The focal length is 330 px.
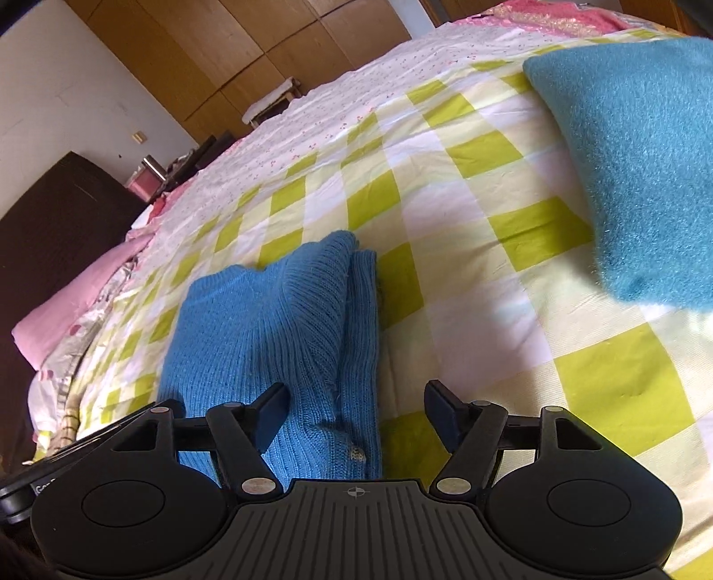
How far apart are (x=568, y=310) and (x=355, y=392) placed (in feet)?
0.36

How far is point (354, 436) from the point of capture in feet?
0.43

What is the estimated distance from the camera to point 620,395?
0.347 ft

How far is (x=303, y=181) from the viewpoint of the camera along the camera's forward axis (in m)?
0.40

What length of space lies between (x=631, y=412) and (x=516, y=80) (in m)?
0.37

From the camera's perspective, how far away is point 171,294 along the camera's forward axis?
0.46 metres

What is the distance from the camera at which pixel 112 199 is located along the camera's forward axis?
1247 mm

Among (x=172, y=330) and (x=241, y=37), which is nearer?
(x=172, y=330)

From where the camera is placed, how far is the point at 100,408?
0.40 m

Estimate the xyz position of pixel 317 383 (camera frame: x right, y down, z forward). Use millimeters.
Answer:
(-16, 31, 136)

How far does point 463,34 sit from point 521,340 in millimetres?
848

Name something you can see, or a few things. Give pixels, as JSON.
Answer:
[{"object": "sweater", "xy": [272, 339]}]

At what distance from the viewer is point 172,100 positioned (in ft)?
5.94

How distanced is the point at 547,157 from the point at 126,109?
8.084ft

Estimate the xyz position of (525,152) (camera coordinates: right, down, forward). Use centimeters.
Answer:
(13.8, -12.7, 22.6)

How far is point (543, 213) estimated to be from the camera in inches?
7.29

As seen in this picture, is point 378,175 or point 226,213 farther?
point 226,213

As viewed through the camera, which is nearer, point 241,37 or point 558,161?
point 558,161
